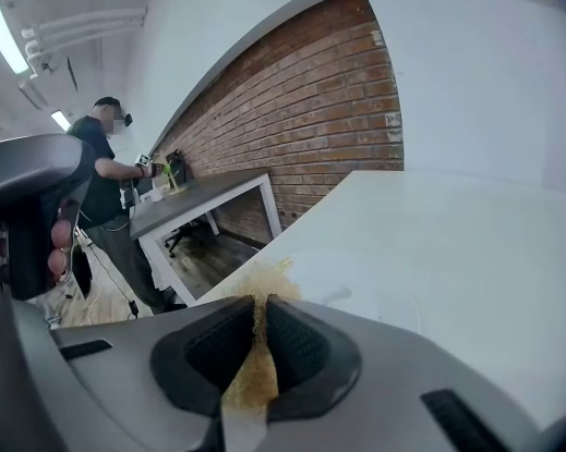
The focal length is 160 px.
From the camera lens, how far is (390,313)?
0.12 metres

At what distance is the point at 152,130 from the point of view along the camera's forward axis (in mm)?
1544

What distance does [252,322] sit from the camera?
0.340 feet

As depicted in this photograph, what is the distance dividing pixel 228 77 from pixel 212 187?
2.227 ft

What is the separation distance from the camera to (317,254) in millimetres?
203

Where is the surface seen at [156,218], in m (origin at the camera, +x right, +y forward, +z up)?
(-0.515, 0.561, 0.027)

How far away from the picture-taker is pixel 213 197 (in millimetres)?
697

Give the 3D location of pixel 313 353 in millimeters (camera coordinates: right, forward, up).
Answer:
(16, 67, -59)

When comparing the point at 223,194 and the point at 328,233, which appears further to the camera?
the point at 223,194

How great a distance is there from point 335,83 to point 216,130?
0.89m

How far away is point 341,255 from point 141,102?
112.07 inches

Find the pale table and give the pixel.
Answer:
(446, 251)

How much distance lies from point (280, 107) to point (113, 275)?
109.64 inches

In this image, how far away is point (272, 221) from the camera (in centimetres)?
108.0

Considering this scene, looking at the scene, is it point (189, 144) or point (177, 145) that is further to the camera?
point (177, 145)

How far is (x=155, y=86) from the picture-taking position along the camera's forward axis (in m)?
1.01

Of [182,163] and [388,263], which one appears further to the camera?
[182,163]

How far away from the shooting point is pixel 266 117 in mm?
755
